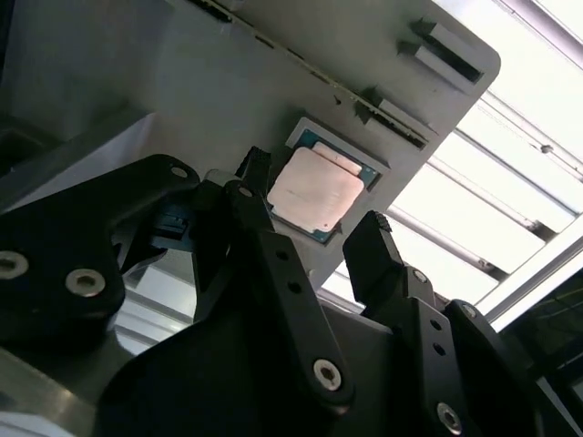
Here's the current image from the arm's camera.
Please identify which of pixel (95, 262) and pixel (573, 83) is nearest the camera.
pixel (95, 262)

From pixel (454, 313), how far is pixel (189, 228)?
8.6 cm

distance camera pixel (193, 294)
26.6 cm

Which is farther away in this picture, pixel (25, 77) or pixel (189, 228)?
pixel (25, 77)

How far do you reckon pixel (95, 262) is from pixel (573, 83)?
23.4 cm

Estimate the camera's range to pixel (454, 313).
11.3 cm

